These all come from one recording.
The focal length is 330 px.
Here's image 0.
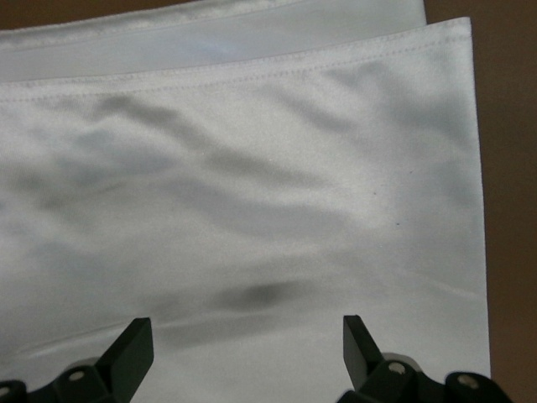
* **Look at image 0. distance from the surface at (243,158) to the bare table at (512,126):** 16.8 cm
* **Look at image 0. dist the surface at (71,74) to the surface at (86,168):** 5.0 cm
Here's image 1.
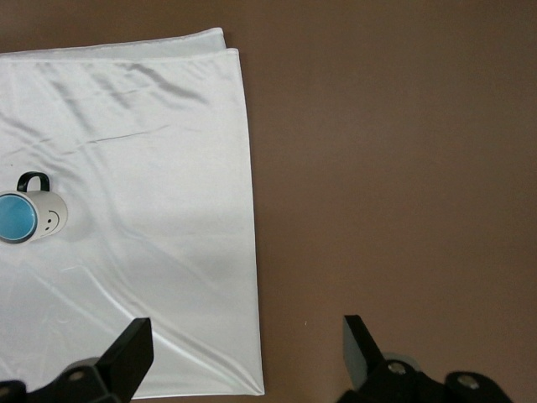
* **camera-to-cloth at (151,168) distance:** 61.8 cm
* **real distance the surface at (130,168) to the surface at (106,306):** 28.5 cm
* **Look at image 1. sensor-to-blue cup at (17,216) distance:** 54.1 cm
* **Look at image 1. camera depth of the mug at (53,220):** 58.6 cm
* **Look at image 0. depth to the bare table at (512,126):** 20.0 cm
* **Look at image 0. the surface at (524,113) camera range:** 20.0 cm
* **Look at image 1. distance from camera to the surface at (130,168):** 61.8 cm
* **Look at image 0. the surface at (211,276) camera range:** 19.3 cm
